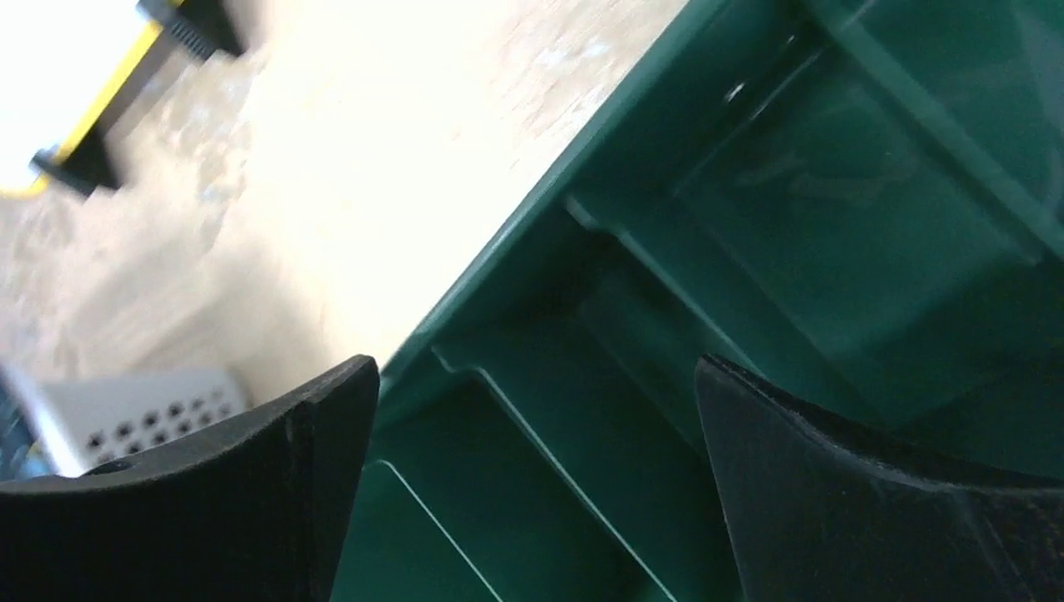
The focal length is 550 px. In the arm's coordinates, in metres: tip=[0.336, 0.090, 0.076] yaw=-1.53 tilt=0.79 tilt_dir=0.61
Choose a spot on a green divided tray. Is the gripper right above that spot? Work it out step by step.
Green divided tray: at (792, 213)
Where the gripper would land: (620, 312)
Gap right in the picture ~ 0.055 m
Gap up in the picture ~ 0.039 m
Picture right, in the arm's axes = (cos(yaw), sin(yaw)) = (cos(-1.53), sin(-1.53)) = (0.041, -0.999)
Picture up, in the arm's axes = (-sin(yaw), cos(yaw)) = (0.999, 0.041)
Move = gap right * picture right + gap up * picture up = 0.055 * (0.041, -0.999) + 0.039 * (0.999, 0.041) = (0.041, -0.053) m
Target = tip + move = (0.336, 0.090) + (0.041, -0.053) = (0.377, 0.037) m
Distance to move = sqrt(0.041**2 + (-0.053)**2) = 0.067 m
Lined up (within 0.02 m)? 0.067 >= 0.02, so no
